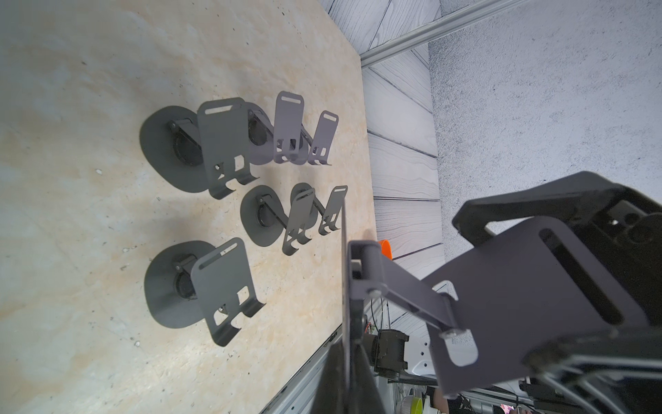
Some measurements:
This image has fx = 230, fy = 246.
- larger camera distance the spot at (202,198) or the spot at (380,280): The spot at (202,198)
- real distance the spot at (416,238) to the spot at (176,291): 68.5 centimetres
- depth at the spot at (157,196): 22.4 centimetres
- the spot at (191,393) camera distance: 24.2 centimetres
- the spot at (72,121) depth from viewpoint: 17.8 centimetres
- further back: the spot at (416,238) or the spot at (176,291): The spot at (416,238)
- est. distance the spot at (157,196) to the spot at (72,121): 7.4 centimetres
